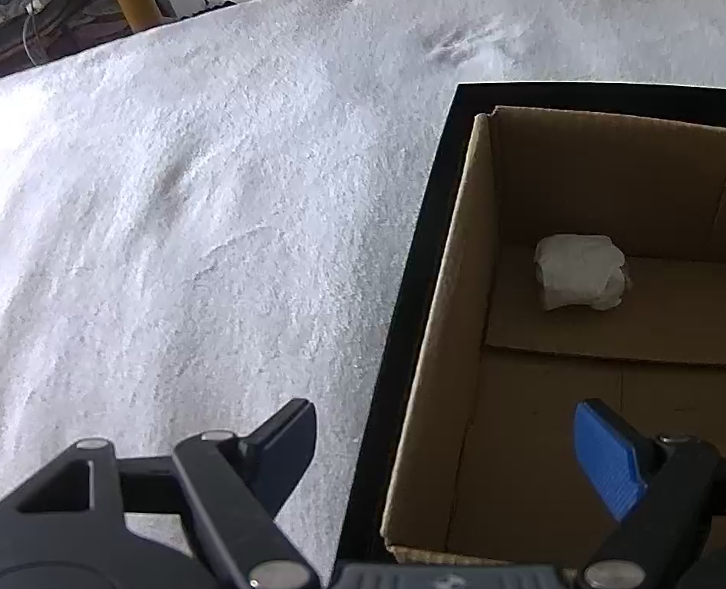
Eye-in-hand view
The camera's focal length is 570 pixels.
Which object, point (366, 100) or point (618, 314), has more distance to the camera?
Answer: Between point (366, 100) and point (618, 314), the greater distance from the camera belongs to point (366, 100).
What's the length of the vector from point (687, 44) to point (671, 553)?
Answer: The vector from point (687, 44) to point (671, 553) has a length of 18.0 in.
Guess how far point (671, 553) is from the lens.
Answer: The estimated depth of point (671, 553) from the camera is 2.4 in.
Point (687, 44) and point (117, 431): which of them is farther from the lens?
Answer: When point (687, 44) and point (117, 431) are compared by camera distance, the farther is point (687, 44).
